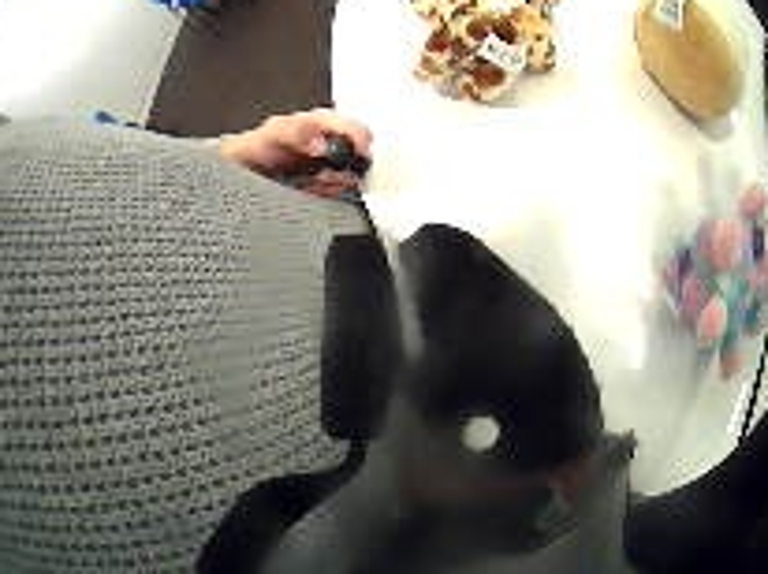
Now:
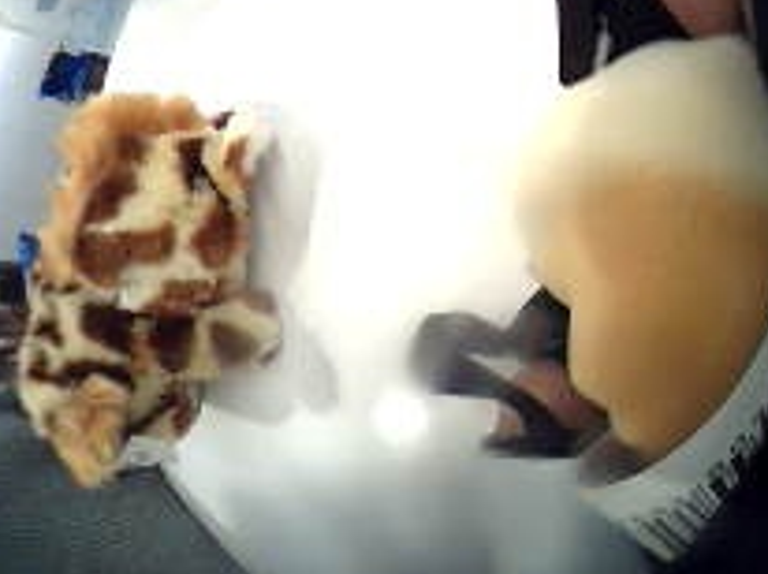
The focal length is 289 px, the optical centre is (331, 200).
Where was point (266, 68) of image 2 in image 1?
out of view
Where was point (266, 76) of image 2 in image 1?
out of view
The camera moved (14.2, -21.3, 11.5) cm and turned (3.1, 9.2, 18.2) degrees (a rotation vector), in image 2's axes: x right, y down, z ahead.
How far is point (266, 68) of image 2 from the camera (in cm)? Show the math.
Match in image 1: out of view, so can't triangulate
Estimated depth ≈ 12.6 cm
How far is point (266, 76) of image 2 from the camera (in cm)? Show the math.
Match in image 1: out of view, so can't triangulate
Estimated depth ≈ 12.6 cm
